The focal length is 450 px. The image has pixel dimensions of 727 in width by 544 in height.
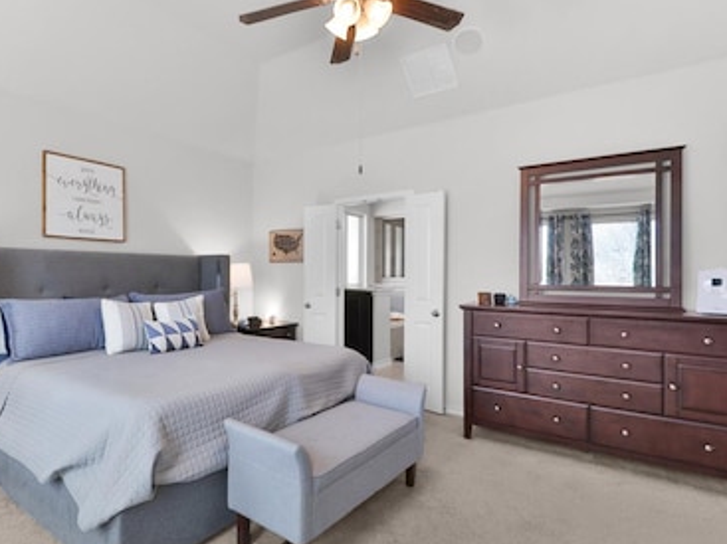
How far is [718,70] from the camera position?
340cm

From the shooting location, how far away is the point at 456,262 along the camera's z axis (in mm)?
4232

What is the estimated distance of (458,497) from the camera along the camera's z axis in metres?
2.67

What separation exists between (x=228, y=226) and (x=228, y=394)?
3259 millimetres

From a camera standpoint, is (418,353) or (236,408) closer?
(236,408)

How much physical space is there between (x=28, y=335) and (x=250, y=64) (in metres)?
3.04

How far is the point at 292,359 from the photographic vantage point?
8.96ft

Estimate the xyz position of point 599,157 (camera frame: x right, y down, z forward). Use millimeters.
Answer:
(1644, -834, 3680)

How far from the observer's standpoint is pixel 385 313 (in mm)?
6461

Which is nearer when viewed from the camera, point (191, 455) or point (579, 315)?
point (191, 455)

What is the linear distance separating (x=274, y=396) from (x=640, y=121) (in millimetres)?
3209

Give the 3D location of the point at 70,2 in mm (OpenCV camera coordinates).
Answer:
(-1987, -1814, 2771)

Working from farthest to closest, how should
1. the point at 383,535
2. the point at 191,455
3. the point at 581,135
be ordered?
the point at 581,135
the point at 383,535
the point at 191,455

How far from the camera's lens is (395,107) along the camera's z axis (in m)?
4.28

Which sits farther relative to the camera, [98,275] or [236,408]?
[98,275]

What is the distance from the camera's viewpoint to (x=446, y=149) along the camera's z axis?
429 centimetres

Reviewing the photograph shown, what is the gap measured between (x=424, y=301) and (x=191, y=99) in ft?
9.35

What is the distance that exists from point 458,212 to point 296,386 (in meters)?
2.43

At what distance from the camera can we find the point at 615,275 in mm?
3625

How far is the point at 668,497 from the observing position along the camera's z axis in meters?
2.88

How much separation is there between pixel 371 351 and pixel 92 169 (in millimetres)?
4056

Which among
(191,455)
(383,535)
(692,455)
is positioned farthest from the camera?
(692,455)

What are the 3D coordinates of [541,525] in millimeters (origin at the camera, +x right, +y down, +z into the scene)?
(843, 1266, 2446)
